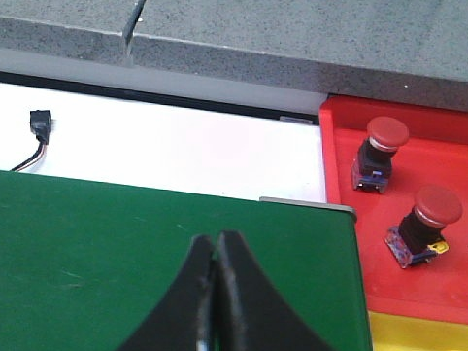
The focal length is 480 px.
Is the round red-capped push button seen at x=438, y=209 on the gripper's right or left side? right
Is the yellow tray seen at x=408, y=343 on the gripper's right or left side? right
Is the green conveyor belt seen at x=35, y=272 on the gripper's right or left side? left
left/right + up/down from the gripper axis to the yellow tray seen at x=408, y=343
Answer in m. 0.147 m right and 0.210 m down
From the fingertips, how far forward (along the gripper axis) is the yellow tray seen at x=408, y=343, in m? 0.201 m
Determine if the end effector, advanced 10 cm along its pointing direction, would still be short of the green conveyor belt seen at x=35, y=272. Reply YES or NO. YES
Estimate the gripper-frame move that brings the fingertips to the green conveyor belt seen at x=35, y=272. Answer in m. 0.125 m left, 0.126 m down and 0.175 m forward
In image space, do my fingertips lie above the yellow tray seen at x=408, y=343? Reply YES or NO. YES
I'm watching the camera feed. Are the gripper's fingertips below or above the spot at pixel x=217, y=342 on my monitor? above
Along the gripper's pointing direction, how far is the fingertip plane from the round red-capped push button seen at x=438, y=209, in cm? 24.2 cm
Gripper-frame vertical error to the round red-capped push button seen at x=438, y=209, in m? 0.114 m down
